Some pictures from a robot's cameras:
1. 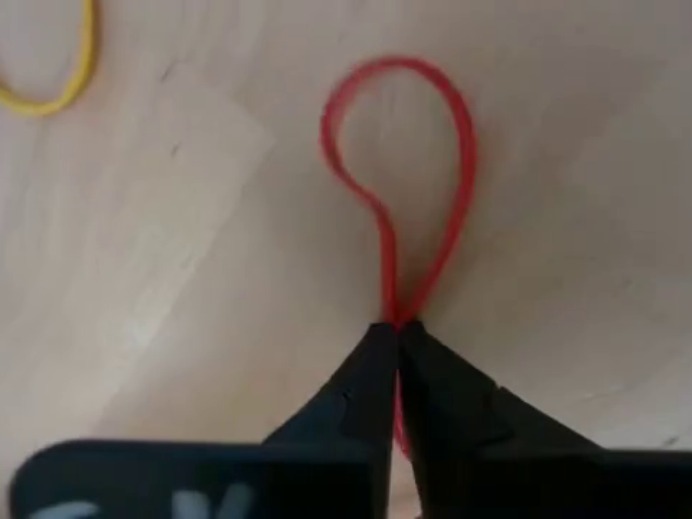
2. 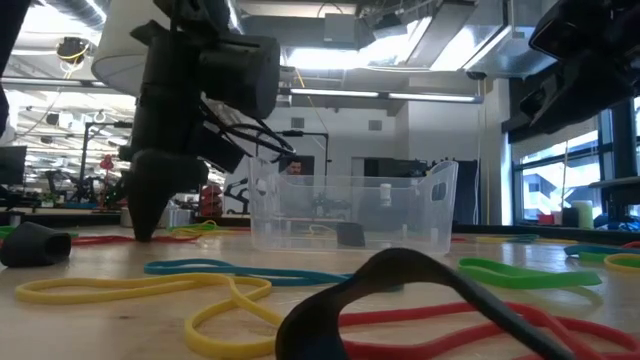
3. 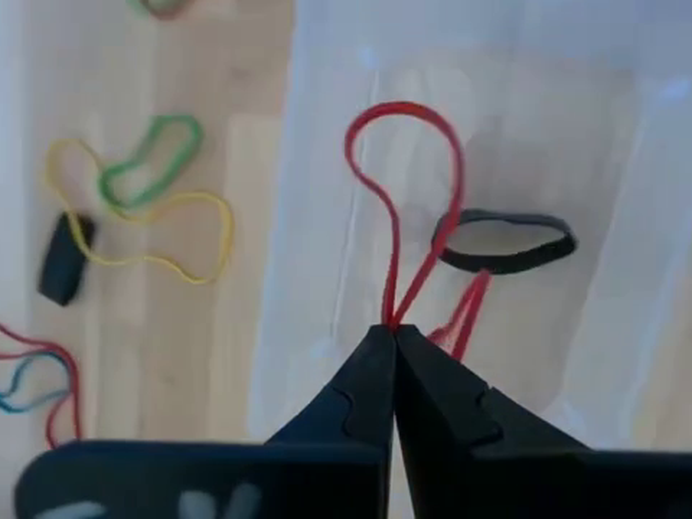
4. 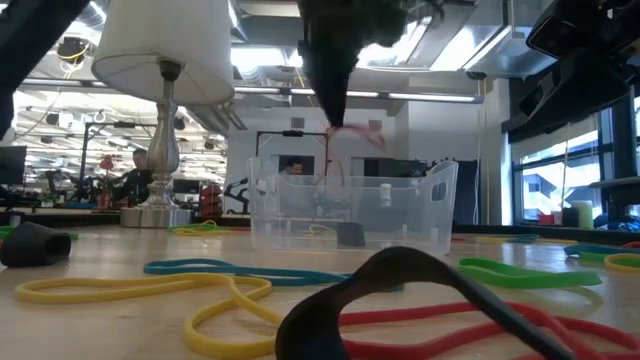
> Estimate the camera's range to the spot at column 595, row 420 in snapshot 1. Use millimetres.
103 millimeters
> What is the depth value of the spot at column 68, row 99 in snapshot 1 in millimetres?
98 millimeters
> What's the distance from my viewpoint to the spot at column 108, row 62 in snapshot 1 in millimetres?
94 millimeters
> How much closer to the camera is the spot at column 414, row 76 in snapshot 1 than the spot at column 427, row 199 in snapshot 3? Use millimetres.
143 millimeters
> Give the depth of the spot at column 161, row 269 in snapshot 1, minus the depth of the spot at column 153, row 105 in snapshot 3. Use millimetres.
-147 millimeters
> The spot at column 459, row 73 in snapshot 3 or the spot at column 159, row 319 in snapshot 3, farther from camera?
The spot at column 159, row 319 in snapshot 3
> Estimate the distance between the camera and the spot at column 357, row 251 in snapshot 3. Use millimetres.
240 millimeters
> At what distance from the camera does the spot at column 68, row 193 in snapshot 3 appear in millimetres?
283 millimeters
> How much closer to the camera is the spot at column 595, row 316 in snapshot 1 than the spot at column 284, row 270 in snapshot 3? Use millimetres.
160 millimeters
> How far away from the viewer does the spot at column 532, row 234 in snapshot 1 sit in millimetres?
90 millimeters
